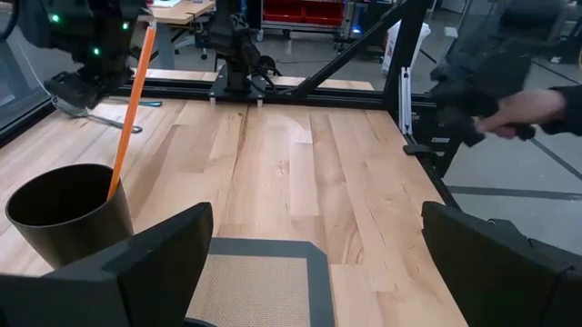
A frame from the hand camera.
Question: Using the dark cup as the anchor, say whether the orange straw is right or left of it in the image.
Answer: right

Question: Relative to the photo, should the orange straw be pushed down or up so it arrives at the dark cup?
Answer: down

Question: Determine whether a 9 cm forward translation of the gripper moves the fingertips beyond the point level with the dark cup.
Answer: No.

